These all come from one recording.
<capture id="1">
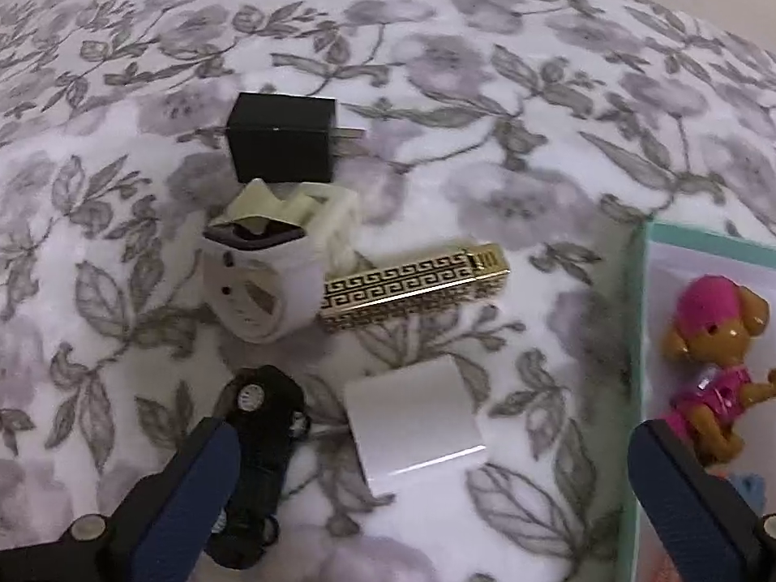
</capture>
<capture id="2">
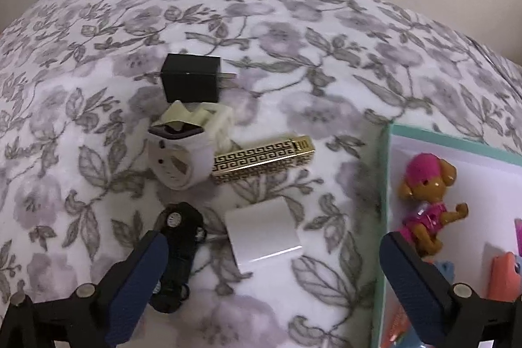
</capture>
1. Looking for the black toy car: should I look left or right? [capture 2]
left
